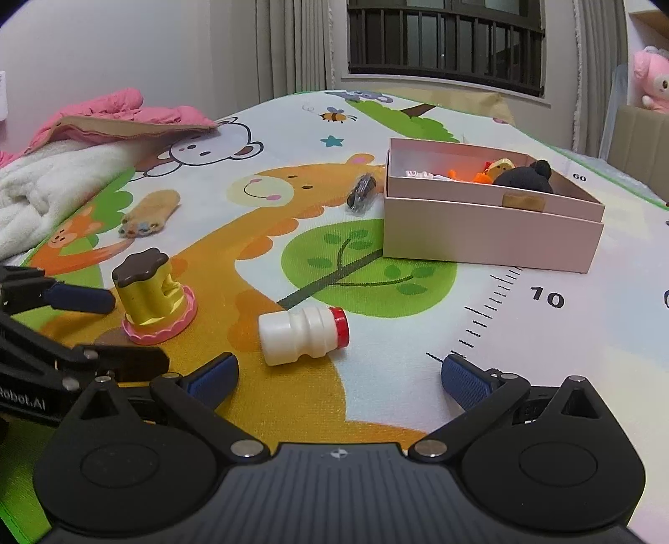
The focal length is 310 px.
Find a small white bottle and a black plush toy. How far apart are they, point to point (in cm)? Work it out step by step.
Small white bottle: pixel (302, 334), depth ~ 14.5 cm
Black plush toy: pixel (527, 178), depth ~ 23.8 cm
Gap across the image ~ 22.5 cm
Depth gap = 23.8 - 14.5 = 9.3 cm
Straight-line distance = sqrt(gap across the image**2 + depth gap**2) = sqrt(22.5**2 + 9.3**2) = 24.3 cm
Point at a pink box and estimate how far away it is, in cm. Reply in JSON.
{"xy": [494, 234], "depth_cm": 21.8}
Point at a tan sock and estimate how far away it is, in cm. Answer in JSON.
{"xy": [151, 211], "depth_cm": 32.4}
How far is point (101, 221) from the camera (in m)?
0.343
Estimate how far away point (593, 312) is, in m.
0.174
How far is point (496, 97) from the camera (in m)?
0.744
